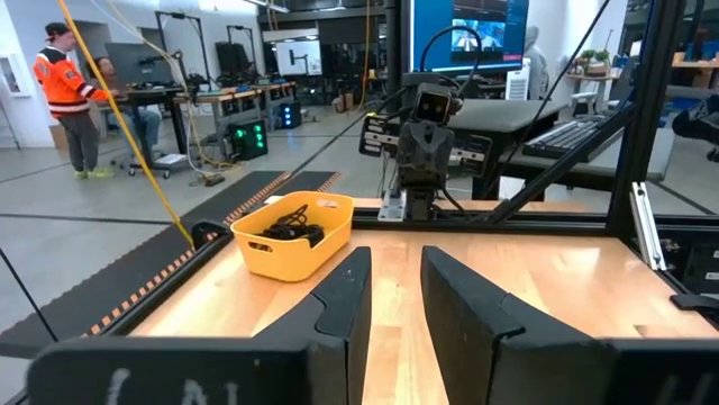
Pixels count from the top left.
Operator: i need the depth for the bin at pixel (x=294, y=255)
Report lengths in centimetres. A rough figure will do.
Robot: 53 centimetres.
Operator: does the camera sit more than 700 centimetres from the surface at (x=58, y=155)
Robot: No.
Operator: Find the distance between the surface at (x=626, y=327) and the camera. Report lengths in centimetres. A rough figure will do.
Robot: 43 centimetres.
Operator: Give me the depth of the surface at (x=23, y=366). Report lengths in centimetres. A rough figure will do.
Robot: 153 centimetres.
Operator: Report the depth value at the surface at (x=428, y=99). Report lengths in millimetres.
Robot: 510 millimetres.
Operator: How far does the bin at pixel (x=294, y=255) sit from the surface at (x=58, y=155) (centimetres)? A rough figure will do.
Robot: 607 centimetres.
